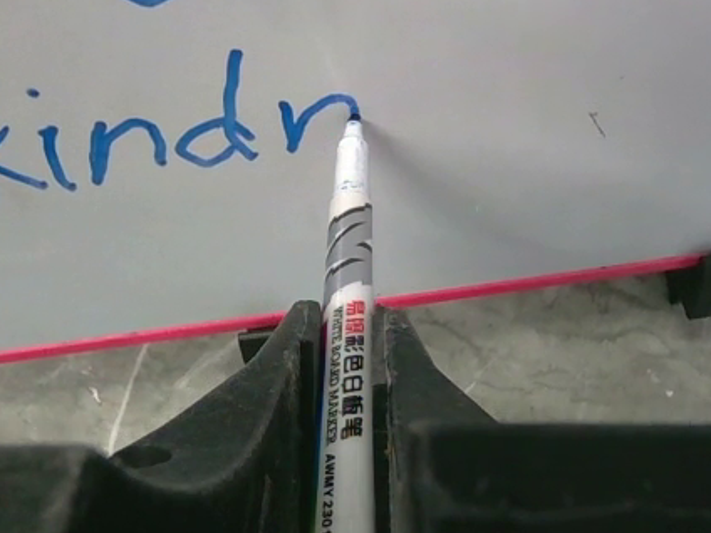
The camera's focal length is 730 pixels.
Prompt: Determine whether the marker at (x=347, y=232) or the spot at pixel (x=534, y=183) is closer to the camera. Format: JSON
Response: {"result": "marker at (x=347, y=232)"}

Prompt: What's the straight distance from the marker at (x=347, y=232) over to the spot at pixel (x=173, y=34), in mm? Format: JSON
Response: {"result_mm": 62}

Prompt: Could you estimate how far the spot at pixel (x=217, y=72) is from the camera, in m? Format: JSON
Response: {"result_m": 0.175}

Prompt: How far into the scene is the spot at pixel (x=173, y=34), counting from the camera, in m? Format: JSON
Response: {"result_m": 0.167}

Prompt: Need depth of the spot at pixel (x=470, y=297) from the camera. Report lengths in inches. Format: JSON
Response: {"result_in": 10.9}

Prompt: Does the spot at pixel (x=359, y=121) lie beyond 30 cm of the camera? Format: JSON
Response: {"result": false}

